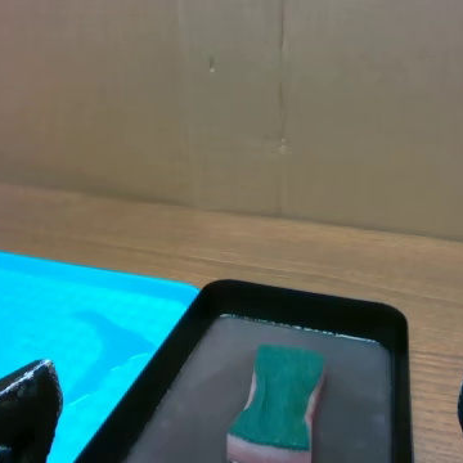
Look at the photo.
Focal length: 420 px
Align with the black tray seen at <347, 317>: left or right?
Right, as far as I can tell.
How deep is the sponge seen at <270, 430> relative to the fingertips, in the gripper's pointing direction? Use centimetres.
Around 11.5 cm to go.
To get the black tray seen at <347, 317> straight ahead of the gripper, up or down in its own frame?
It's down.
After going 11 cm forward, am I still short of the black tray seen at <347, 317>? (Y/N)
Y
